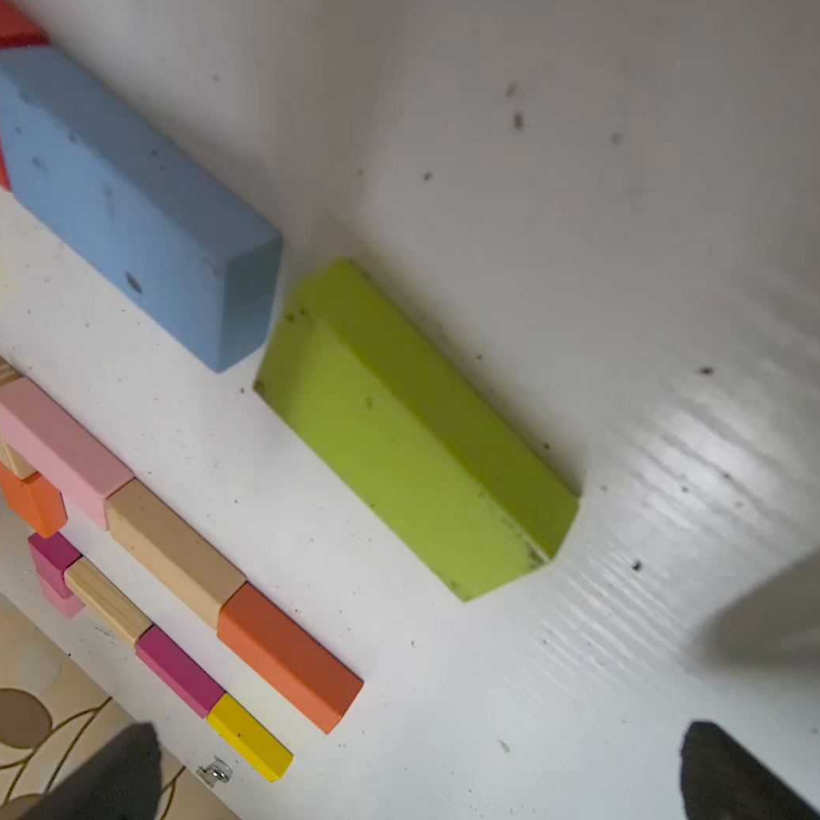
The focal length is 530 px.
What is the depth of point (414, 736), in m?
0.190
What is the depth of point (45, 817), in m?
0.072
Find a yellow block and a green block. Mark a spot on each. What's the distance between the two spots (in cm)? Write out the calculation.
Yellow block: at (271, 759), depth ≈ 30.2 cm
Green block: at (369, 395), depth ≈ 9.1 cm
Offset across the image ≈ 18.8 cm
Depth offset = 30.2 - 9.1 = 21.1 cm
Total distance = sqrt(offset across the image^2 + depth offset^2) = sqrt(18.8^2 + 21.1^2) = 28.3 cm
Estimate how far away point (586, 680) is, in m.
0.124
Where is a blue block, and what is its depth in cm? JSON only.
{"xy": [108, 183], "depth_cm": 9.7}
